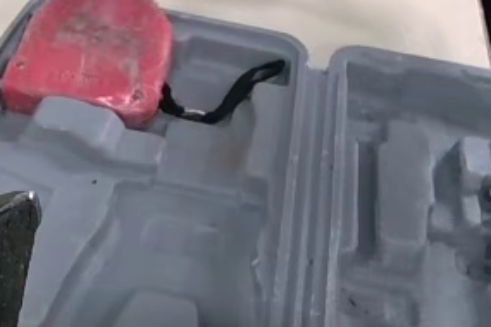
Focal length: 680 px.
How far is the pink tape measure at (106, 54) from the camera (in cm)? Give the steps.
Actual size ≈ 5.7 cm
Opposite edges: (19, 44), (169, 62)
Apparent size = √((169 - 19)² + (62 - 44)²) = 151 px
Distance from the camera = focal length × actual size / apparent size = 680 × 5.7 / 151 = 25.7 cm
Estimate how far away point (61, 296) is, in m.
0.200
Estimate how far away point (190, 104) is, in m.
0.269
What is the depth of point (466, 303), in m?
0.217
